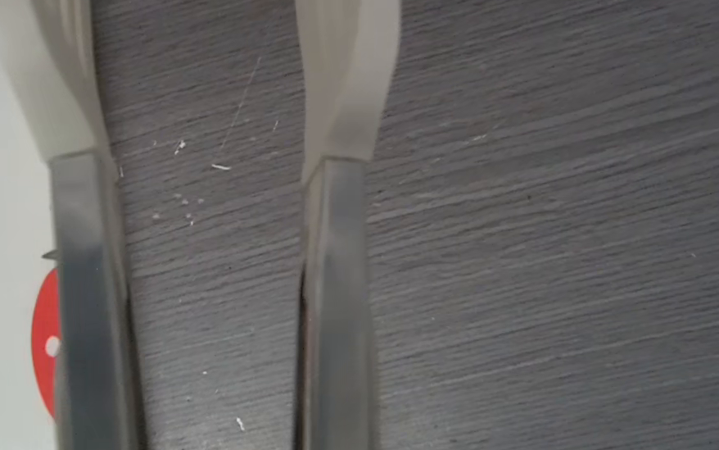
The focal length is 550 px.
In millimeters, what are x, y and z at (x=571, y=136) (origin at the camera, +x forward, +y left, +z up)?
(227, -76, 32)

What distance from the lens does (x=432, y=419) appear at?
23.7 centimetres

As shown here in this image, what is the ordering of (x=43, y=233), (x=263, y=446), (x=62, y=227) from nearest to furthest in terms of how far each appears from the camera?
(x=62, y=227) → (x=43, y=233) → (x=263, y=446)

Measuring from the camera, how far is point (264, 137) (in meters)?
0.211

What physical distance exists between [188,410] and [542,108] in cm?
17.7

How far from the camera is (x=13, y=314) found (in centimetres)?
20.3

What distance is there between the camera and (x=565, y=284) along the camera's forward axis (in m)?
0.235

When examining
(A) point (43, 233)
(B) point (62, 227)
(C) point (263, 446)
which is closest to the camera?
(B) point (62, 227)

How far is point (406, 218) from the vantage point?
8.81 inches

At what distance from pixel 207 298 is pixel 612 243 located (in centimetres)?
15.7

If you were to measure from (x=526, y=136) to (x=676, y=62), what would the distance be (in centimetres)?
5.8

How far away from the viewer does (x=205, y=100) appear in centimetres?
20.6

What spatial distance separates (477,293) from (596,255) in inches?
1.82

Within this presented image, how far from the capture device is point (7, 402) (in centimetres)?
20.8

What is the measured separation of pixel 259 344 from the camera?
22.3cm

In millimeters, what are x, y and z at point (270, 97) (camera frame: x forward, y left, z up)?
(209, 35, 47)

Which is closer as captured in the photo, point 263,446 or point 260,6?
point 260,6

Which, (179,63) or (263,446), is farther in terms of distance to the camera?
(263,446)

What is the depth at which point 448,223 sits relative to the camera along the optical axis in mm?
226

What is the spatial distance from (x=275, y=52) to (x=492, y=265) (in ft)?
0.374

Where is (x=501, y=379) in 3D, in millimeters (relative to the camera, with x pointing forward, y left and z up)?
(238, -52, -55)

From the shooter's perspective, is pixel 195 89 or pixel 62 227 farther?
pixel 195 89

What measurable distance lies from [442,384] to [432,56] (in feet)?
0.394
